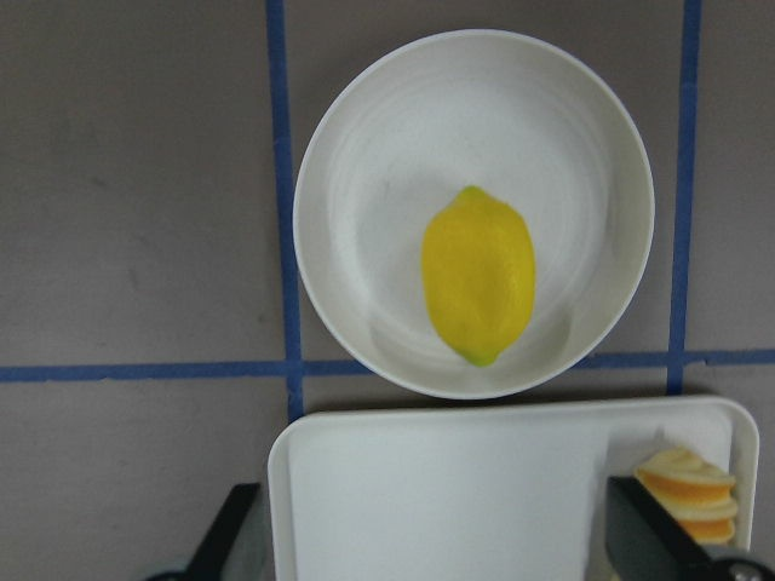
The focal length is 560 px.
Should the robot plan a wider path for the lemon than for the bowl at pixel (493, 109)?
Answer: no
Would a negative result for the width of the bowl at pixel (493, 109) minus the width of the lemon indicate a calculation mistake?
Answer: yes
